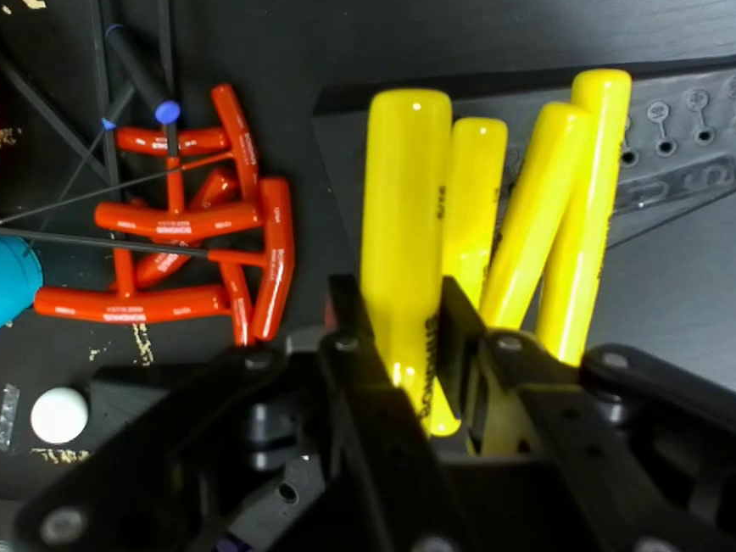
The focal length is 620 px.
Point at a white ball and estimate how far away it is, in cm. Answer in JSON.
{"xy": [58, 410], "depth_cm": 45.5}
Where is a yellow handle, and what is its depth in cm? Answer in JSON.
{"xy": [409, 112], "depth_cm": 14.0}
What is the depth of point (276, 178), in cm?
35.7
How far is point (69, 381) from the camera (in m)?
0.48
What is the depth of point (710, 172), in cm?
27.1
